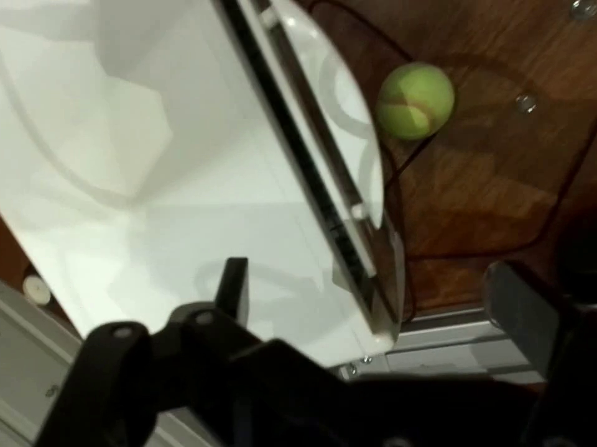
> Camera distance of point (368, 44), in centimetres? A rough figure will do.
The range from the camera to point (368, 44) is 42 cm.
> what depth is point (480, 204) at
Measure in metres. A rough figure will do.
Measured from the camera, point (480, 204) is 0.45 m away.
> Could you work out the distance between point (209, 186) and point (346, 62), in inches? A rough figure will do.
Straight-line distance, point (209, 186) to point (346, 62): 9 in.
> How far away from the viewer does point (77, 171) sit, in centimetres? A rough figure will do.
In camera coordinates, point (77, 171) has a depth of 29 cm.
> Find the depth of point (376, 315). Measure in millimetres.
The z-distance from the camera to point (376, 315) is 294 mm.
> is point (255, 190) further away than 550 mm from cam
Nope.
